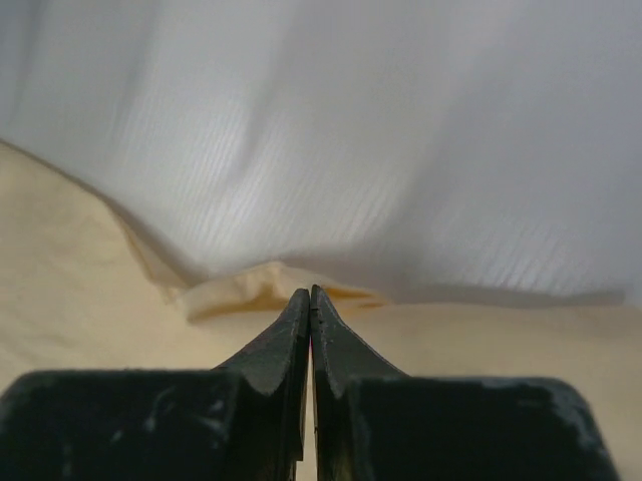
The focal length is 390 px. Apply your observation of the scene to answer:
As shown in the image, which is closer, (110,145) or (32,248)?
(110,145)

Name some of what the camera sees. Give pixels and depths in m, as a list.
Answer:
- small rolled hem (241, 291): 0.197 m

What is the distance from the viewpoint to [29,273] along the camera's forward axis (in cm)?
24.8

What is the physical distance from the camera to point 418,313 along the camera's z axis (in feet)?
0.581

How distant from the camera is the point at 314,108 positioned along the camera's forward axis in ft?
0.584

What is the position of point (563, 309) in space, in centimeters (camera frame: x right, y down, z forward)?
(10.0, 2.7, 16.1)

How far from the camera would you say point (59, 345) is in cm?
25.0

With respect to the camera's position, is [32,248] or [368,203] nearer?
[368,203]

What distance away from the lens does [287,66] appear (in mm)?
178

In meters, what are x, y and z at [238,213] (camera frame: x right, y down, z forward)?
(-0.042, -0.015, 0.198)

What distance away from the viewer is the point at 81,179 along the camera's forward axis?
0.733ft

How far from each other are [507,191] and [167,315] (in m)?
0.184

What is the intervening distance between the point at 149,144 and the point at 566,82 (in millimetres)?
193

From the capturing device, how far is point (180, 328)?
0.717ft

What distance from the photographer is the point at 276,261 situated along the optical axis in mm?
196

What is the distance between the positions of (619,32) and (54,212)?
289 millimetres

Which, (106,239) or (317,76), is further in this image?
(106,239)
